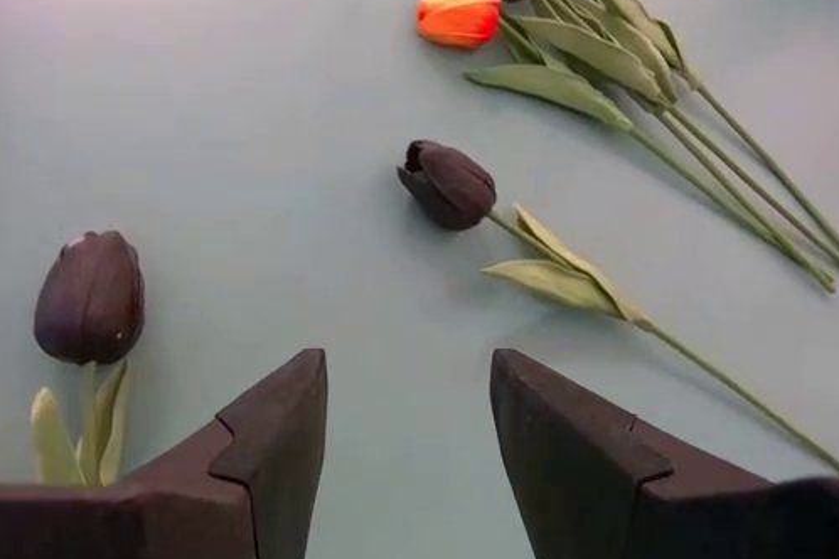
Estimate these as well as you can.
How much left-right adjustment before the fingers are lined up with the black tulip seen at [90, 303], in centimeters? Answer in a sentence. The sideways correction needed to align the end effector with the black tulip seen at [90, 303] is 10.3 centimeters to the left.
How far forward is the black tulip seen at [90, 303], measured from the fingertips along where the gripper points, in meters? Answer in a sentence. Depth-wise, along the approach, the black tulip seen at [90, 303] lies in front of the fingers by 0.071 meters.
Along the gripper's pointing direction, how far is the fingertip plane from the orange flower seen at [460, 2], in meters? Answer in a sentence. Measured along the approach axis, the fingertips are short of the orange flower seen at [460, 2] by 0.213 meters.
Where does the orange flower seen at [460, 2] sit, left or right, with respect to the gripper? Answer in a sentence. Compared with the jaws, the orange flower seen at [460, 2] is off to the right.
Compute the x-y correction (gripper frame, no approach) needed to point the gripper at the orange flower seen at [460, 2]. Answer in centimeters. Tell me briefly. It's 3.8 centimeters to the right and 9.5 centimeters up.
